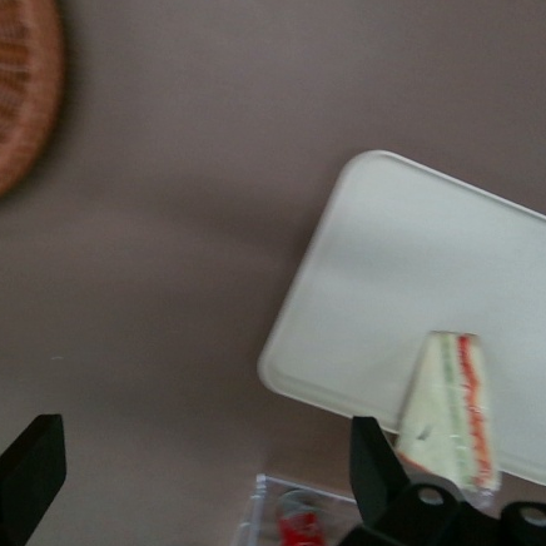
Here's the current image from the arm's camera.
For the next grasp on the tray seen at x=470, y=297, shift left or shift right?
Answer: Relative to the end effector, the tray seen at x=470, y=297 falls on the right.
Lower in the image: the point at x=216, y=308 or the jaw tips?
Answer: The jaw tips are lower in the image.
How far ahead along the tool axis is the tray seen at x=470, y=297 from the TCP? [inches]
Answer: The forward distance from the fingertips along the approach axis to the tray seen at x=470, y=297 is 12.2 inches.
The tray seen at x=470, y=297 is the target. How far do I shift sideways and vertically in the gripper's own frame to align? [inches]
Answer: The alignment correction needed for the tray seen at x=470, y=297 in the gripper frame is 9.1 inches right and 1.2 inches down.
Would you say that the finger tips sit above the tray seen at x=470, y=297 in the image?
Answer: No.
